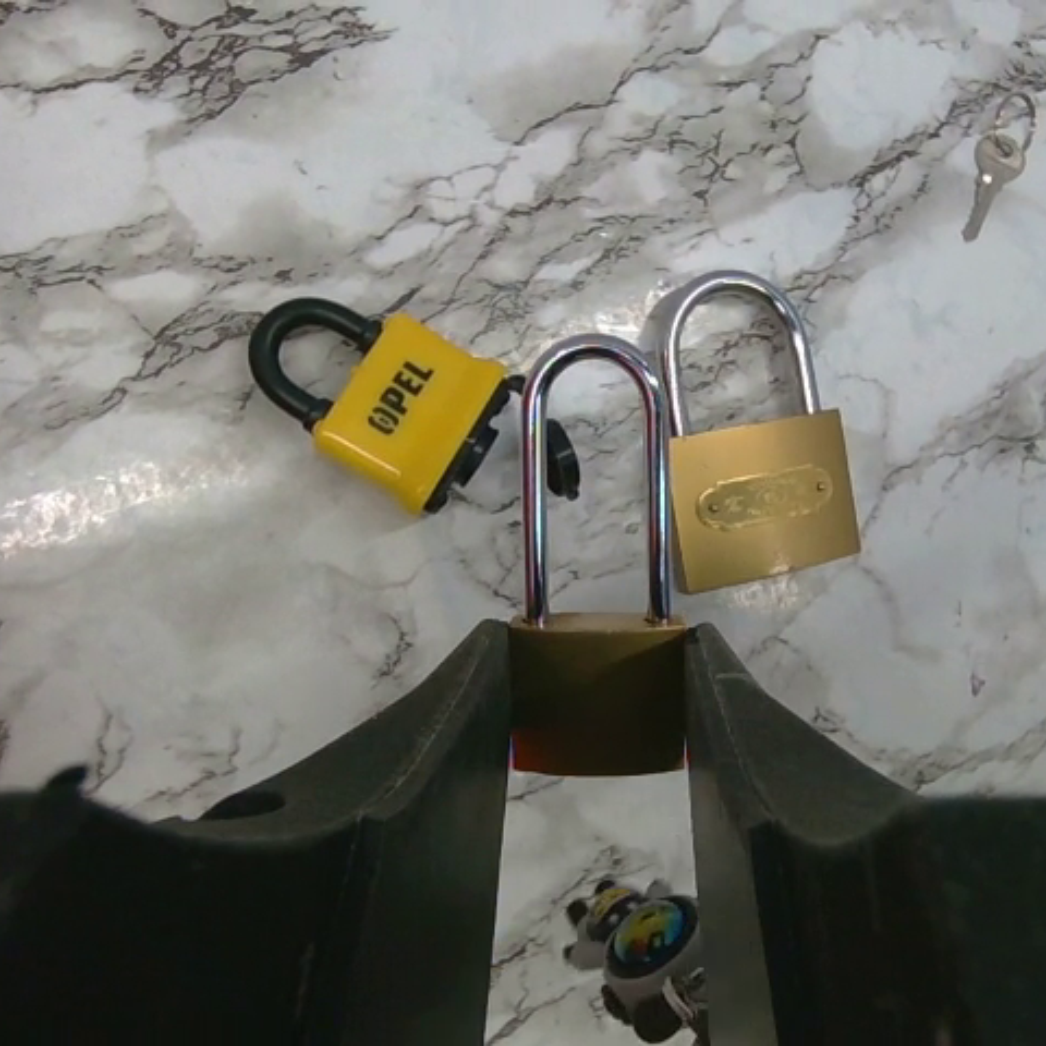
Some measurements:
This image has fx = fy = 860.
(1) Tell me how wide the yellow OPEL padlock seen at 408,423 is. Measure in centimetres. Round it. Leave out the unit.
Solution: 4
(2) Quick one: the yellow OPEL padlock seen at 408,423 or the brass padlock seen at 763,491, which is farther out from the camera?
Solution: brass padlock
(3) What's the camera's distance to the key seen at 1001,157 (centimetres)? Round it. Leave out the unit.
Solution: 33
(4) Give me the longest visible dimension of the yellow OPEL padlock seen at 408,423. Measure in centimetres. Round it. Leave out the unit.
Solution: 7
